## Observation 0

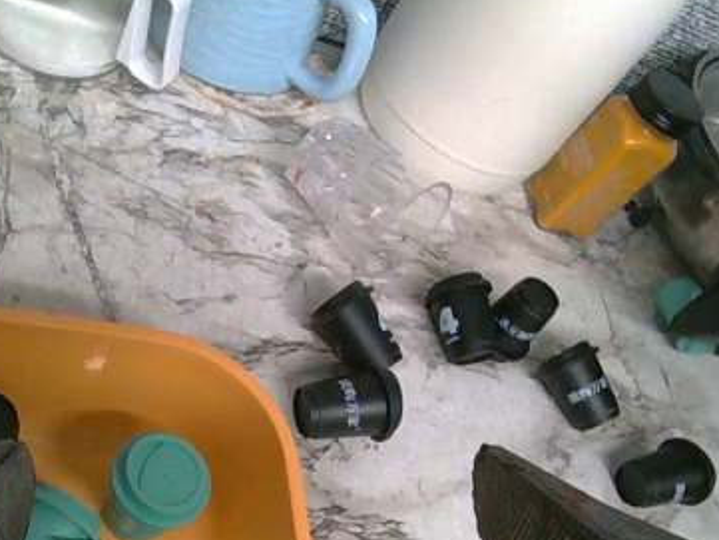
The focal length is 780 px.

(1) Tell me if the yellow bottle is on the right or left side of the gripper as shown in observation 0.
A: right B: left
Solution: A
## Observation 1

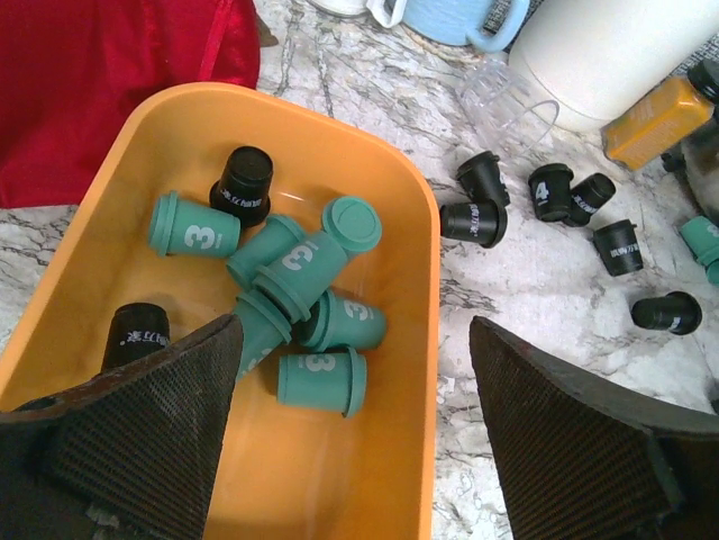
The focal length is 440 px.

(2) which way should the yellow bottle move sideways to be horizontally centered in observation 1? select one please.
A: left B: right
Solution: A
